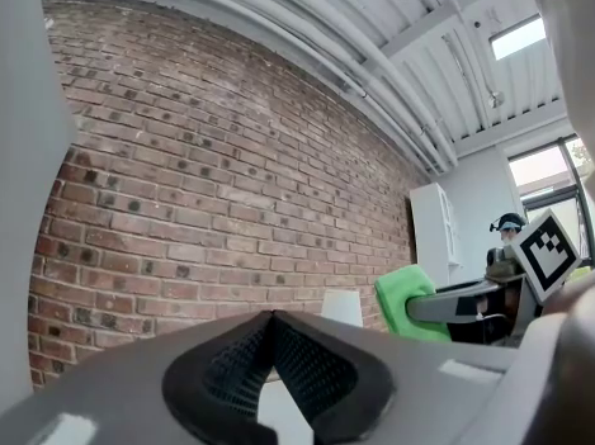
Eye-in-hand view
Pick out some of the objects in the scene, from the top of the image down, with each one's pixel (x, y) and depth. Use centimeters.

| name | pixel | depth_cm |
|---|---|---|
| white cabinet | [437, 232] | 132.3 |
| green chair | [393, 289] | 19.2 |

